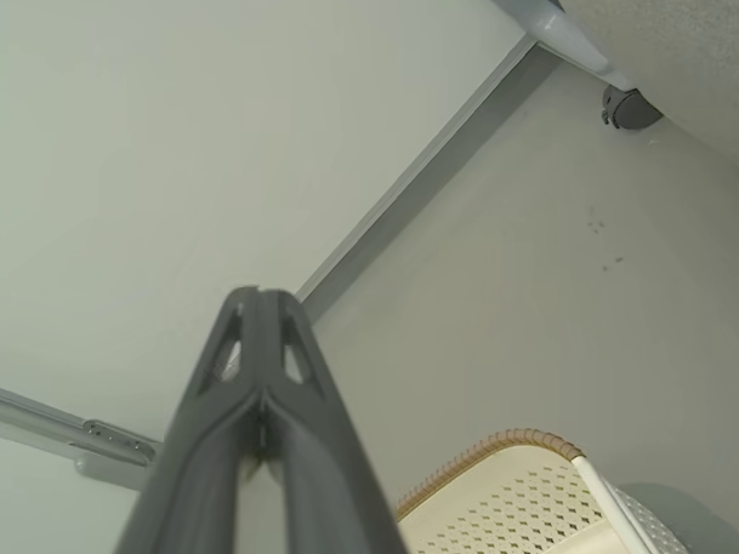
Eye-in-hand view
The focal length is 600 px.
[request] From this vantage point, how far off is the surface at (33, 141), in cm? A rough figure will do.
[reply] I'd estimate 71 cm.
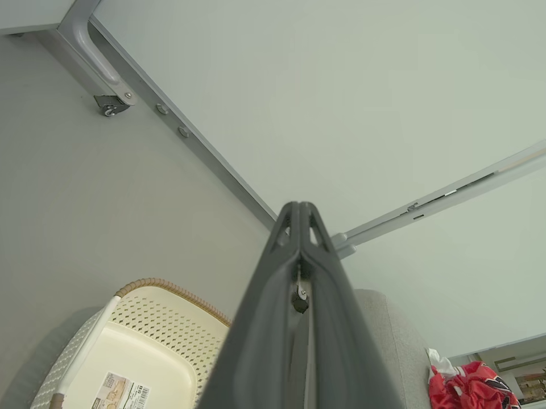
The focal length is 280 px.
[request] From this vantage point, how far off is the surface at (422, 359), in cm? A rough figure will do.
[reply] I'd estimate 63 cm.
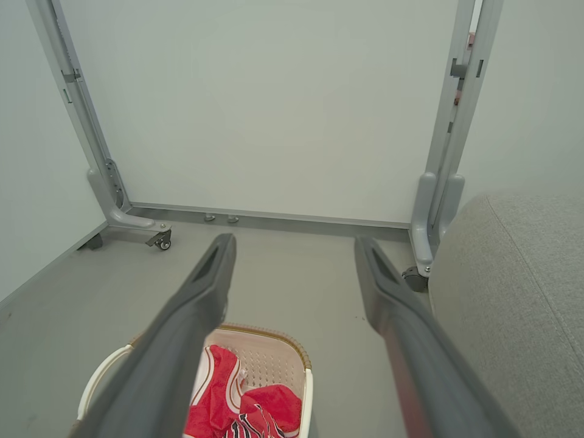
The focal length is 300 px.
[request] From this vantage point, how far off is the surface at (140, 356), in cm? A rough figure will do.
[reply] I'd estimate 6 cm.
